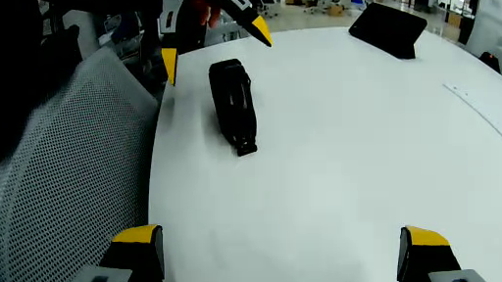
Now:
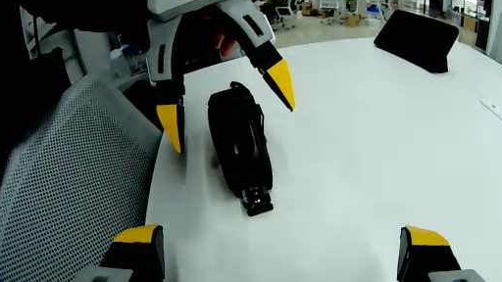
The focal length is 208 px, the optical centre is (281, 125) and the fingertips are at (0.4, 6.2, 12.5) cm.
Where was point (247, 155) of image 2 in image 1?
[238, 106]
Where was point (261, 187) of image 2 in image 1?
[248, 132]
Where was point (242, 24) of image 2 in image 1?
out of view
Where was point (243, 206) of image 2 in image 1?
[234, 147]
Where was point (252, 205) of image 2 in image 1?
[241, 145]
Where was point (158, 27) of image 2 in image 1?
out of view
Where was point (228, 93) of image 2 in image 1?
[225, 63]
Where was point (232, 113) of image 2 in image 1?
[229, 73]
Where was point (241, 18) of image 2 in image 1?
out of view
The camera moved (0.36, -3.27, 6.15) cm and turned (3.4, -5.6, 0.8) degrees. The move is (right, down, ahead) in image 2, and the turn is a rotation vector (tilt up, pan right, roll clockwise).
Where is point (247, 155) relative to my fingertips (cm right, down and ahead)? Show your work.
Match in image 1: (238, 106)
Lens distortion: small
With the camera's turn undone = (238, 106) rotated by (-3.4, 5.6, -0.8) degrees = (259, 119)
Shift in y = 119 - 155 = -36 px
Pixels from centre = 119 - 125 = -6 px
Depth = (focal length · move down - pixels from centre · move ahead) / shift = (208 · (-3.27) - (-6) · 6.15) / (-36) = (-680.16 - (-36.9)) / (-36) = -643.26 / (-36) = 17.9 cm
Right of the camera = (x - centre x) · depth / focal length = (247 - 281) · 17.9 / 208 = -2.9 cm
Down from the camera = (y - centre y) · depth / focal length = (155 - 125) · 17.9 / 208 = 2.6 cm
Offset = (right, down, depth) - fingertips = (-2.9, 2.6, 17.9) - (0.4, 6.2, 12.5) = (-3.3, -3.6, 5.4) cm
Would closing now pinch that exact spot? no
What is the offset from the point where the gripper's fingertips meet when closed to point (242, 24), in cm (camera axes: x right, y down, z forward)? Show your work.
Match in image 1: out of view, so can't triangulate
Estimated depth ≈ 16.9 cm
Right of the camera ≈ -3.5 cm
Down from the camera ≈ -9.1 cm
Offset = (right, down, depth) - fingertips = (-3.5, -9.1, 16.9) - (0.4, 6.2, 12.5) = (-3.9, -15.3, 4.4) cm
Would closing now pinch that exact spot? no
